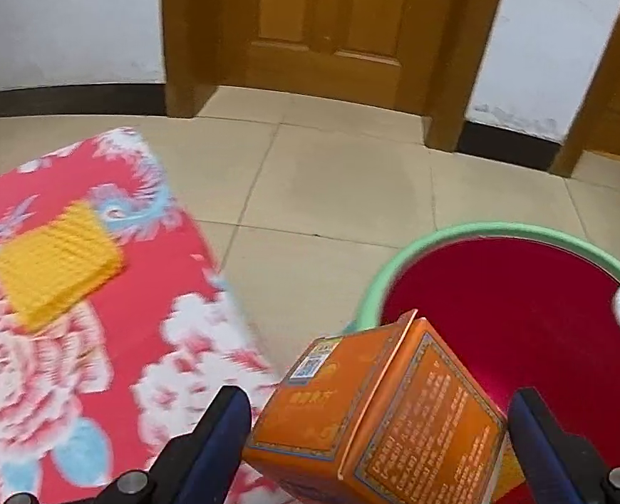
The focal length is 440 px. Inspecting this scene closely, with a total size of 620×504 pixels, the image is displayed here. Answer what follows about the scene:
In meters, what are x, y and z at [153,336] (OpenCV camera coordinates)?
(-0.089, 0.045, 0.234)

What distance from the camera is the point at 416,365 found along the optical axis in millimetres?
94

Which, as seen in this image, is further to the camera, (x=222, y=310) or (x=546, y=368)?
(x=546, y=368)

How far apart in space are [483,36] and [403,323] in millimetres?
1221

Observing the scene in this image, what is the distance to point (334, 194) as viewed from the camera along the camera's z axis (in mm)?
1176

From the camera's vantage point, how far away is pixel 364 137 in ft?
4.52

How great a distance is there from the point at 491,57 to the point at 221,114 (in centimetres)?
88.4

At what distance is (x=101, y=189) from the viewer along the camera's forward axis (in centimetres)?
32.2

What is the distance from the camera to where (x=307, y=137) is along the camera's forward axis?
4.437 ft

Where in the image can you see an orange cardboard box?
(381, 442)

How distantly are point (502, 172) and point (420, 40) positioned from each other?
51.9 cm

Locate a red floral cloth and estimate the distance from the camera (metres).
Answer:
[117,378], 0.215 metres

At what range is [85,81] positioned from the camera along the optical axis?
4.476 ft

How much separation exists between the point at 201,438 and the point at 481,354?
414 millimetres

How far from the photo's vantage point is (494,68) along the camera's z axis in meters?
1.13

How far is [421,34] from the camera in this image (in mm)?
1292

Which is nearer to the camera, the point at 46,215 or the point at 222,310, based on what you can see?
the point at 222,310

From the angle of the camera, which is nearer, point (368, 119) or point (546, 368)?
point (546, 368)

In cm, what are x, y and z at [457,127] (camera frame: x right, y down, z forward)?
(44.9, -39.6, 128.5)

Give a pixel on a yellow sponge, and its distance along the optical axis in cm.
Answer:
[57,267], 24.8 cm
